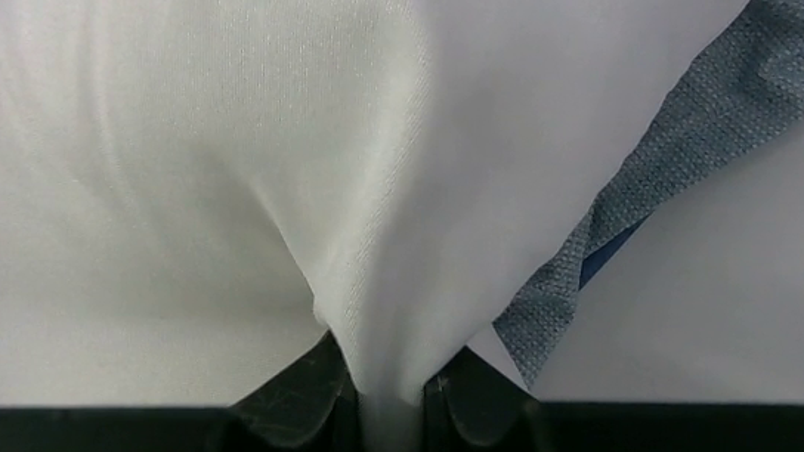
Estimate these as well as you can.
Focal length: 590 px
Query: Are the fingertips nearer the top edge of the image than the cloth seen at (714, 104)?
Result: No
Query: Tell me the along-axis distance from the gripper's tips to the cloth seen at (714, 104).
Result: 97 millimetres
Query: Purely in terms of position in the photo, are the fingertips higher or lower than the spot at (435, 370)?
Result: Higher
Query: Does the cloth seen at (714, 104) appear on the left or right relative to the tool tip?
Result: Right
